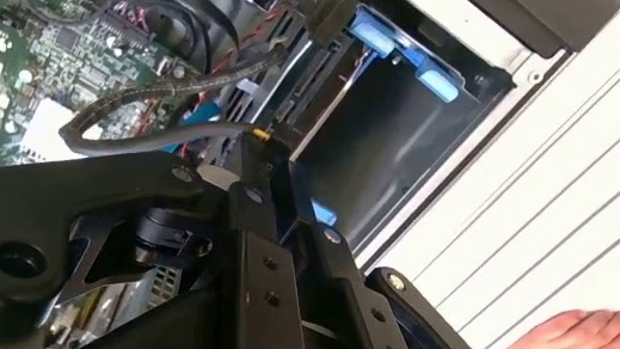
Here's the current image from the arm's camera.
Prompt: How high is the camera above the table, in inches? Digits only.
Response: 12.4

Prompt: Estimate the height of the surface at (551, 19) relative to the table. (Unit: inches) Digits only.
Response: 6.0

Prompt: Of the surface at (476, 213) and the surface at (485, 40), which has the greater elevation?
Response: surface at (485, 40)

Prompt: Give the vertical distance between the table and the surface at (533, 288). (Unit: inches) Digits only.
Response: 0.0

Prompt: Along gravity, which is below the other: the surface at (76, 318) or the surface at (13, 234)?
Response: surface at (76, 318)

